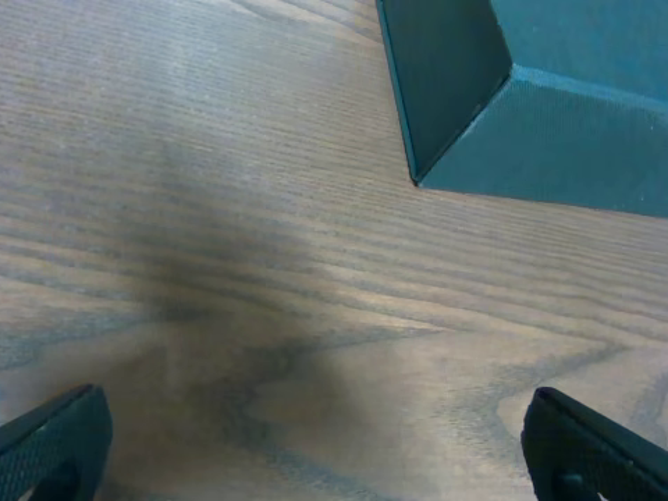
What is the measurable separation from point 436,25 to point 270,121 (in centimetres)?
10.0

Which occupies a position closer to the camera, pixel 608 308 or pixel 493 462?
pixel 493 462

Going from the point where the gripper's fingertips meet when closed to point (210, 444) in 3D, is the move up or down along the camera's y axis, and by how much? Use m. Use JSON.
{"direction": "down", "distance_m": 0.036}

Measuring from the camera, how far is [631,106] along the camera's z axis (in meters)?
0.204

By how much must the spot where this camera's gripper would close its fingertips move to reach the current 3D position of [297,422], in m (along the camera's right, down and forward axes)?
(-0.009, 0.032, 0.079)

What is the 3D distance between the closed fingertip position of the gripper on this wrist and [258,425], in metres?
0.083

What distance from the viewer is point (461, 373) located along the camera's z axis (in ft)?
0.682

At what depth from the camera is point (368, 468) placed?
17.6 centimetres

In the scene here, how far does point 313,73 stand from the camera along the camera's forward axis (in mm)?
258

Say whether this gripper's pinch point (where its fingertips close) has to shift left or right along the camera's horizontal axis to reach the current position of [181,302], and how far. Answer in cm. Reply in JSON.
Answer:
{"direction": "left", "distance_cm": 5.6}

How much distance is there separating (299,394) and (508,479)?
0.097 metres

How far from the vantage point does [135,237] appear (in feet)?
0.599

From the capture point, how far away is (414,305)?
214 mm

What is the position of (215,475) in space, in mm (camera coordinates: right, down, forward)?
(-42, 79, 156)

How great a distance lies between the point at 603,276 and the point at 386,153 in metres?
0.145

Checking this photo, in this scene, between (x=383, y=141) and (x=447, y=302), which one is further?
(x=383, y=141)

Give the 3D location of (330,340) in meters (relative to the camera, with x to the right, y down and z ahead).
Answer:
(-0.002, 0.038, 0.193)

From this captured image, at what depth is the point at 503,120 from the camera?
205 millimetres

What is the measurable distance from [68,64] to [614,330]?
0.311 m

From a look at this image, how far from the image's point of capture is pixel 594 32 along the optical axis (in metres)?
0.213

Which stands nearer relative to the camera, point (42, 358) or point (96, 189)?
point (42, 358)

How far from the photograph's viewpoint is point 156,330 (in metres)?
0.170

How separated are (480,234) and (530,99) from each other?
0.077 m

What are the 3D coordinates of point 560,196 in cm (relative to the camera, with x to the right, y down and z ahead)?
(13.3, -3.2, 27.2)

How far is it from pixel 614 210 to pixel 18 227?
1.078ft

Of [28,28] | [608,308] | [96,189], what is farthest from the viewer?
[608,308]

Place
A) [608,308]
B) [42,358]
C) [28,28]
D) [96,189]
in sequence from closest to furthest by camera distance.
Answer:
1. [42,358]
2. [96,189]
3. [28,28]
4. [608,308]
